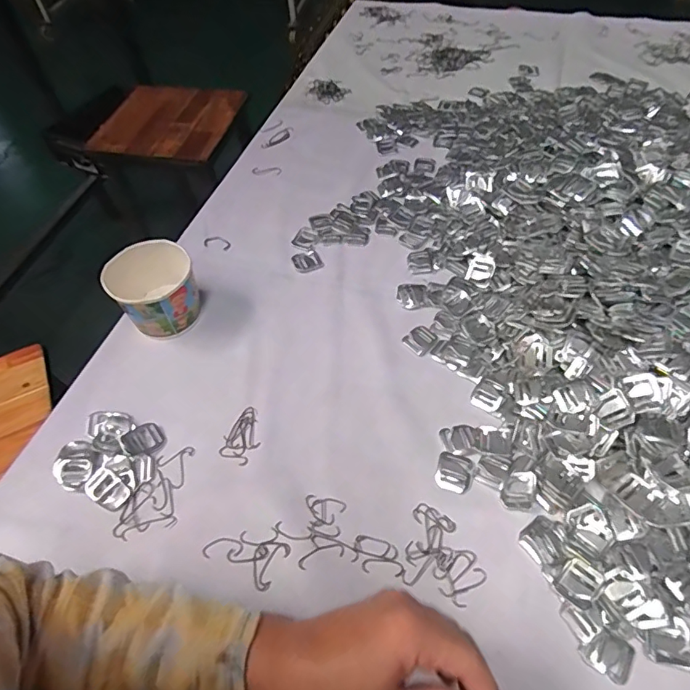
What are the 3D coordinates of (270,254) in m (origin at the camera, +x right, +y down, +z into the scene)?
(-0.096, -0.118, 0.633)

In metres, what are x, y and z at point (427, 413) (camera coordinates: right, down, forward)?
(0.083, 0.069, 0.488)

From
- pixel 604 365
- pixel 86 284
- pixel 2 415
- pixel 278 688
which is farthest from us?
pixel 86 284

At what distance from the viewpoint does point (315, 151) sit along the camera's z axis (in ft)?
2.487

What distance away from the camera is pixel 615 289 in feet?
1.611

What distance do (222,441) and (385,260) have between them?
299 millimetres

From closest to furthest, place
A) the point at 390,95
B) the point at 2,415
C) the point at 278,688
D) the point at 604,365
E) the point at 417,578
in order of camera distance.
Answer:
the point at 278,688 → the point at 417,578 → the point at 604,365 → the point at 2,415 → the point at 390,95

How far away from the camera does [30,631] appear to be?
0.277 metres

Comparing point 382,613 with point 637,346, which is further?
point 637,346

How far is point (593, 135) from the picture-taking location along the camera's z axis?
648 mm

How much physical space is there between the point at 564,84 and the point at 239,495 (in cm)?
83.8

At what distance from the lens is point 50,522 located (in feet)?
1.441

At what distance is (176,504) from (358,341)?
246 millimetres

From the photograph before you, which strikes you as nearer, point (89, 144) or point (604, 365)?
point (604, 365)

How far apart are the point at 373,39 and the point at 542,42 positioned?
12.58 inches

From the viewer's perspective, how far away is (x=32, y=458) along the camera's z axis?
18.76 inches

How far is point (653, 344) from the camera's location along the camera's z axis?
46.5 centimetres

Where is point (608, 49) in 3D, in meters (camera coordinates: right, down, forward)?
(0.477, -0.535, 0.884)

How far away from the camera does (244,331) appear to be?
560 mm

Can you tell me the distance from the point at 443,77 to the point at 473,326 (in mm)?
569

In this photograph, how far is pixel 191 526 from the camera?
0.435 m

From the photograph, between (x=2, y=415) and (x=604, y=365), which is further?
(x=2, y=415)
